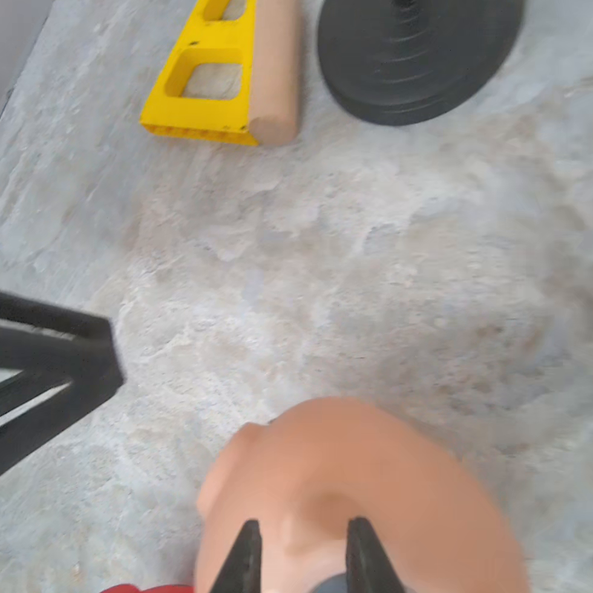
Operator: Starting from the current fingertip position, how should the arm move in the gripper frame to reach the black round-based stand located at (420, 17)?
Robot: 2.5 in right / 4.7 in up / 8.1 in forward.
Operator: Tell me the horizontal and vertical moves to align the end effector with the wooden cylinder.
Robot: 0.8 in left / 3.5 in up.
Operator: Measured only along the gripper's pointing direction, how far away from the fingertips is the wooden cylinder?
Robot: 8.4 in.
